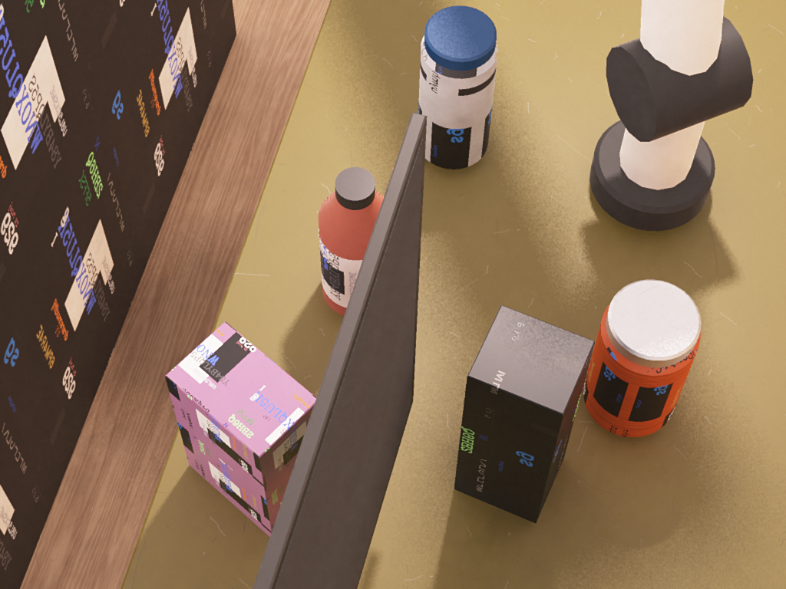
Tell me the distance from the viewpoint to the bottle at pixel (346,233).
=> 1.13 m
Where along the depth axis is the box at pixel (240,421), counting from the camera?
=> 1.02 m
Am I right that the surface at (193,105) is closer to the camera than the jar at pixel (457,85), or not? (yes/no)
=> No
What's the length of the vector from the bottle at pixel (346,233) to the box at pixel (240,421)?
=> 0.19 m
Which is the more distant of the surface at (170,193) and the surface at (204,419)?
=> The surface at (170,193)
